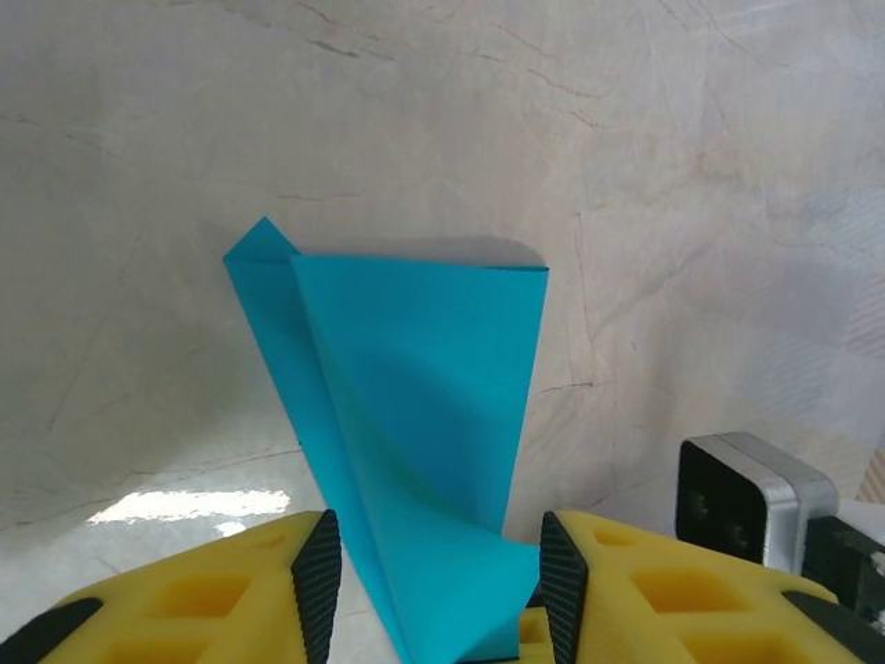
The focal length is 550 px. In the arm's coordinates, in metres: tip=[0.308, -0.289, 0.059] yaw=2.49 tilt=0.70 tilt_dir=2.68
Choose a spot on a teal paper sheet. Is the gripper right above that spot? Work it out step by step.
Teal paper sheet: pixel (401, 360)
Where the gripper would land: (327, 449)
Gap right in the picture ~ 0.021 m
Gap up in the picture ~ 0.016 m
Picture right, in the arm's axes = (cos(yaw), sin(yaw)) = (cos(2.49), sin(2.49)) = (-0.795, 0.606)
Picture up, in the arm's axes = (-sin(yaw), cos(yaw)) = (-0.606, -0.795)
Move = gap right * picture right + gap up * picture up = 0.021 * (-0.795, 0.606) + 0.016 * (-0.606, -0.795) = (-0.026, 0.000) m
Goal = tip + move = (0.308, -0.289) + (-0.026, 0.000) = (0.282, -0.289) m
Length of the move = sqrt((-0.026)**2 + 0.000**2) = 0.026 m
Lined up (within 0.02 m)? 0.026 >= 0.02, so no
